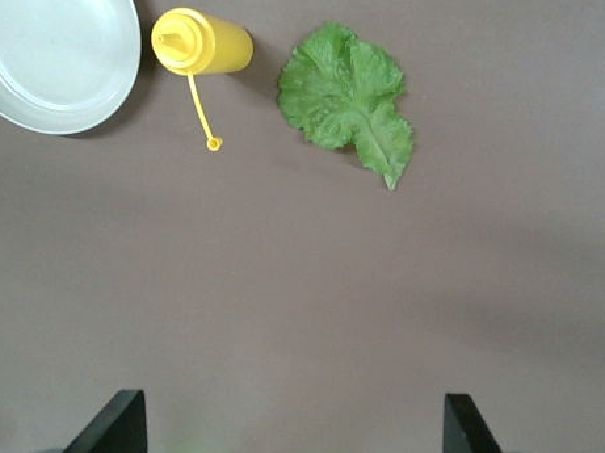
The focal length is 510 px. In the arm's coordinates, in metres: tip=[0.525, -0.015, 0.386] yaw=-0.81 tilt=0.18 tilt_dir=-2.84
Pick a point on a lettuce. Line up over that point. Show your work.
Lettuce: at (339, 83)
Where the gripper would land: (348, 175)
Offset right in the picture ≈ -0.009 m
Offset up in the picture ≈ 0.094 m
Picture right, in the arm's axes = (cos(yaw), sin(yaw)) = (cos(-0.81), sin(-0.81)) = (0.689, -0.724)
Picture up, in the arm's axes = (-sin(yaw), cos(yaw)) = (0.724, 0.689)
Move = offset right × picture right + offset up × picture up = -0.009 × (0.689, -0.724) + 0.094 × (0.724, 0.689) = (0.062, 0.071) m
Goal = tip + move = (0.525, -0.015) + (0.062, 0.071) = (0.587, 0.056) m
Length of the move = √(0.062² + 0.071²) = 0.094 m
Already lined up (within 0.02 m)? 0.094 ≥ 0.02, so no
